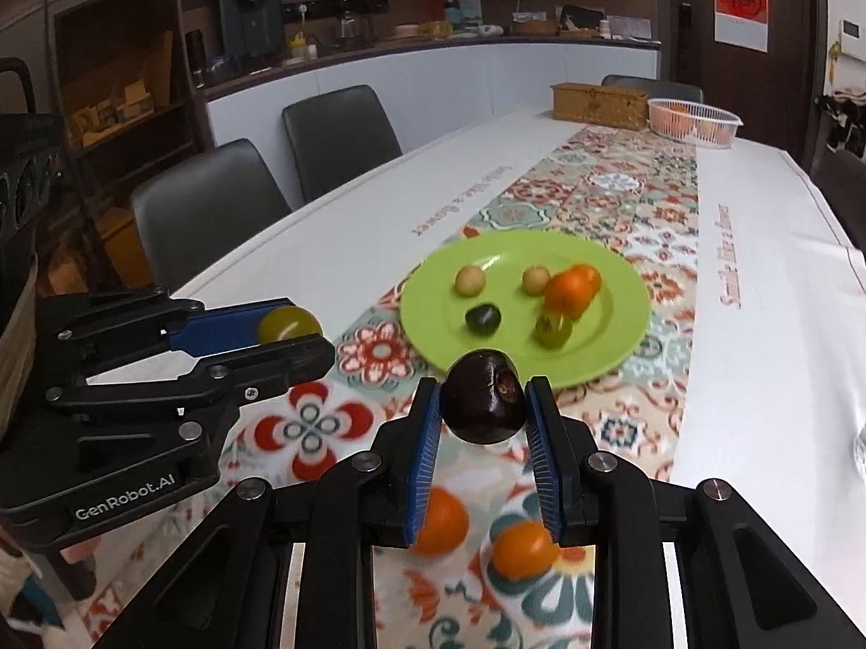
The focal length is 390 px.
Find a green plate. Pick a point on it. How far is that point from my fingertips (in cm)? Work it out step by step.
Where the fingertips would meet: at (486, 390), depth ≈ 12.9 cm
Green plate: at (609, 331), depth ≈ 29.7 cm
Forward = object depth - fingertip depth = 29.7 - 12.9 = 16.8 cm
Right of the fingertips ≈ 9.8 cm
Down from the fingertips ≈ 0.2 cm
Distance = sqrt(forward^2 + right^2 + down^2) = sqrt(16.8^2 + 9.8^2 + 0.2^2) = 19.5 cm
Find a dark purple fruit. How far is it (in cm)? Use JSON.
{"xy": [482, 402], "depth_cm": 10.6}
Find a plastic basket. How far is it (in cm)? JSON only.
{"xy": [689, 122], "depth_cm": 76.0}
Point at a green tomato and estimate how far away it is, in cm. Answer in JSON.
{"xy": [286, 322], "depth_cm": 13.4}
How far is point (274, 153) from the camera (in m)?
0.957
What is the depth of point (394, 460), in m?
0.078
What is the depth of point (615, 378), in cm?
27.4
